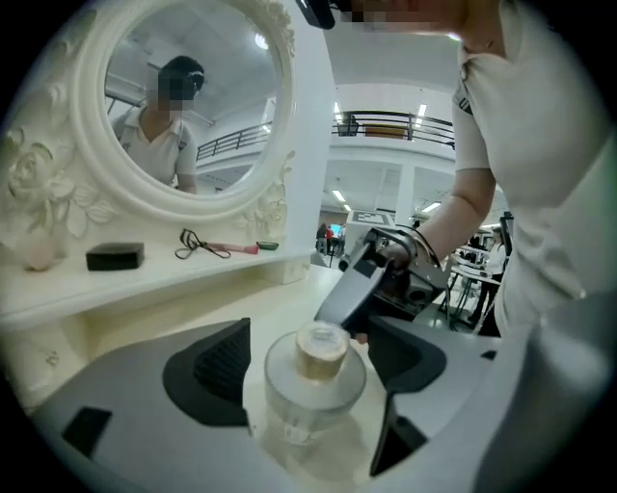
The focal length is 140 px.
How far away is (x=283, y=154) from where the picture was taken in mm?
423

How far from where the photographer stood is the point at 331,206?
576.0 cm

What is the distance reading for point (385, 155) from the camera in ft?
8.055

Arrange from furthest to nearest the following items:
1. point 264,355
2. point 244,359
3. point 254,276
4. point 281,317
point 254,276 > point 281,317 > point 264,355 > point 244,359

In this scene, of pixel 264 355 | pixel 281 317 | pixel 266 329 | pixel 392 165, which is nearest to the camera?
pixel 264 355

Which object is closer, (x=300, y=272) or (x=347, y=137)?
(x=300, y=272)

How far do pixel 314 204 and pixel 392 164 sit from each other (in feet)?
8.788

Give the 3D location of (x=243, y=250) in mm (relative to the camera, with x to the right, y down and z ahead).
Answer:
(-126, 11, 265)

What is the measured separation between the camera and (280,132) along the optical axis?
0.403 metres

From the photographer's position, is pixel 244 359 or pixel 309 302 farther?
pixel 309 302

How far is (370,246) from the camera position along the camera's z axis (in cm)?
14.5

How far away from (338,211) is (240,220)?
18.880 ft

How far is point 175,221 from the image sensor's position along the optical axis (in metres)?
0.187

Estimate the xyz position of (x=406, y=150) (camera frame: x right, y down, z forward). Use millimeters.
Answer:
(1901, -1862, 2231)

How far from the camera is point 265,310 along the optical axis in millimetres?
249

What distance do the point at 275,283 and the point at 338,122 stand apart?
421.0 centimetres

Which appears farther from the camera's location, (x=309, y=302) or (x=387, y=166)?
(x=387, y=166)

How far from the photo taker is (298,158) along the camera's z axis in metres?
0.529

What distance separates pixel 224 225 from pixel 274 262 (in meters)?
0.160

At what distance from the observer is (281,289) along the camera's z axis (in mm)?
361

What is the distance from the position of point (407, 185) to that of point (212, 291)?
10.174 feet

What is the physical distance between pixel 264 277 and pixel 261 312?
0.166 m

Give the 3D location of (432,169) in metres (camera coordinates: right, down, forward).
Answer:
(2.353, -1.447, 2.093)
